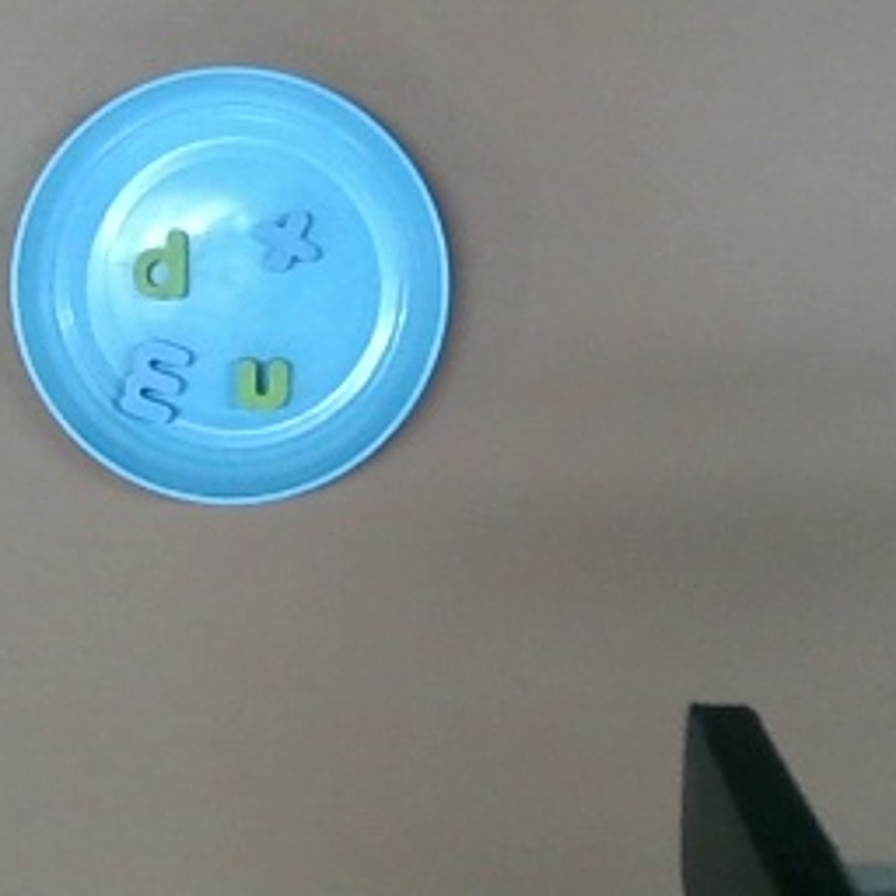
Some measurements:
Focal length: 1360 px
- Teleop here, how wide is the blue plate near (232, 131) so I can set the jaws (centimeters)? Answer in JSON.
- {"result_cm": 20.1}
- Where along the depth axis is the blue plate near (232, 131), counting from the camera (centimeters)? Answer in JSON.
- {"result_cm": 63.8}
